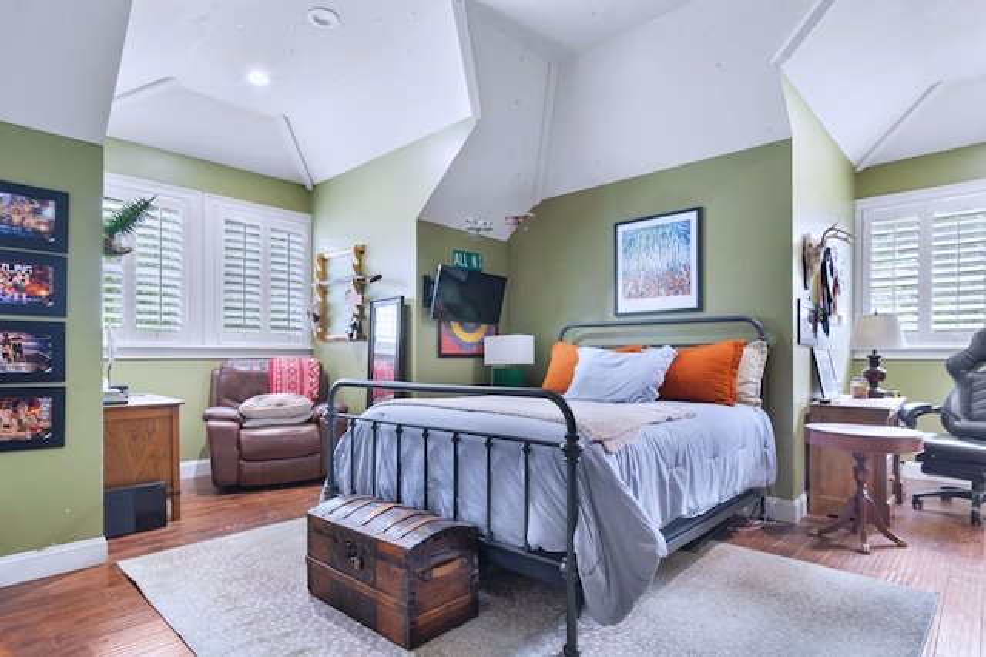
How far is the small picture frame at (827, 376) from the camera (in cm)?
377.9
